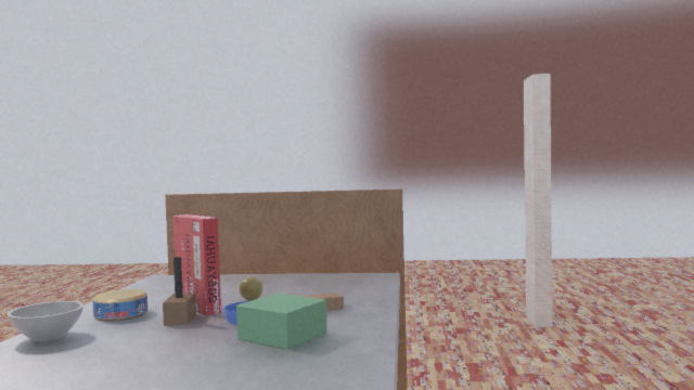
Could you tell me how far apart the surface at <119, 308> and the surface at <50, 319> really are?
13.4 cm.
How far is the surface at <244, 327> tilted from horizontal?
90°.
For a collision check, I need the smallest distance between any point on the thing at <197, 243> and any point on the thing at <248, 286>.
6.2 cm.
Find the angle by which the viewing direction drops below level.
3°.
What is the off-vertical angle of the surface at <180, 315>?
0°.
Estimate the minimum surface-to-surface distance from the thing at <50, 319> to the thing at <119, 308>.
4.7 cm.
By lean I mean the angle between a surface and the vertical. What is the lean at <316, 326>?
0°.
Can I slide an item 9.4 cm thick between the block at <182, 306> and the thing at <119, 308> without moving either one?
No.
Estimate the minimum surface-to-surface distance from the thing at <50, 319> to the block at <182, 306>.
11.1 cm.
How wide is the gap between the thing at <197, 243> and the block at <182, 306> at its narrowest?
0.6 cm.
